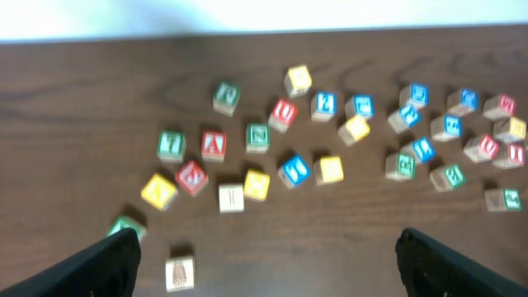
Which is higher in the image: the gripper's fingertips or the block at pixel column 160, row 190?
The block at pixel column 160, row 190 is higher in the image.
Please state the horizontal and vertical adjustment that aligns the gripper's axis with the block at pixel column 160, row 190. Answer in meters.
In the gripper's frame, pointing the fingers straight at the block at pixel column 160, row 190 calls for a shift of 0.127 meters left and 0.116 meters down.
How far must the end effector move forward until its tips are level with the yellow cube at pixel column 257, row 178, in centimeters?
The gripper's remaining advance to be level with the yellow cube at pixel column 257, row 178 is 22.5 centimeters.
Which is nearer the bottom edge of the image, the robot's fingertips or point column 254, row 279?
Point column 254, row 279 is closer to the bottom edge than the robot's fingertips.
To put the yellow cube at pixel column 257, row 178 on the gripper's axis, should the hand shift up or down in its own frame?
For pointing at the yellow cube at pixel column 257, row 178, the required vertical shift in the gripper's frame is down.
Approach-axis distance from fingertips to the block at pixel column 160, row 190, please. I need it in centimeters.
Measured along the approach axis, the fingertips are short of the block at pixel column 160, row 190 by 19.6 centimeters.
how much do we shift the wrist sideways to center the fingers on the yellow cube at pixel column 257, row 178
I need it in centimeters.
In the left-right direction, the yellow cube at pixel column 257, row 178 is displaced from the claw by 1.0 centimeters left.
